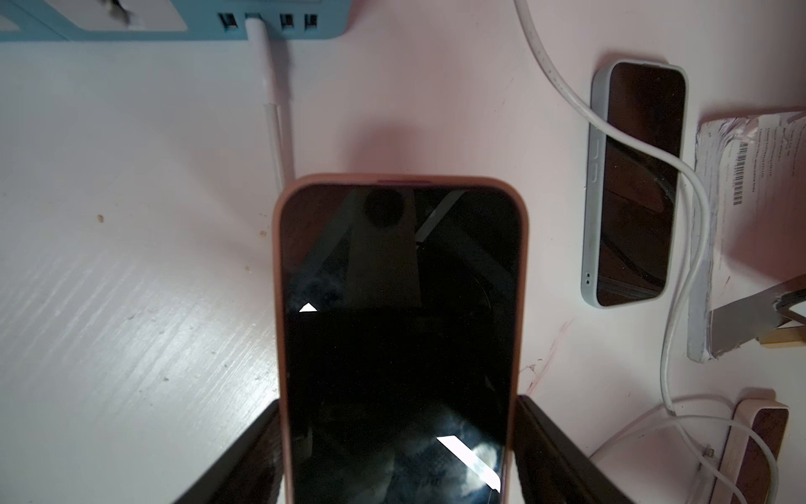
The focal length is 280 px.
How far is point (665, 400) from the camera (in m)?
0.241
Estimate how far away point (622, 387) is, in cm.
22.2
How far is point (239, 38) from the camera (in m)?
0.118
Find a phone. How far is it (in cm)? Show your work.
Position in the image: (401, 254)
Edges: (277, 339), (519, 339)
Apparent size = 519 − 277 = 242 px
True size ≈ 7.1 cm
Distance from the camera = focal length × true size / apparent size = 280 × 7.1 / 242 = 8.2 cm
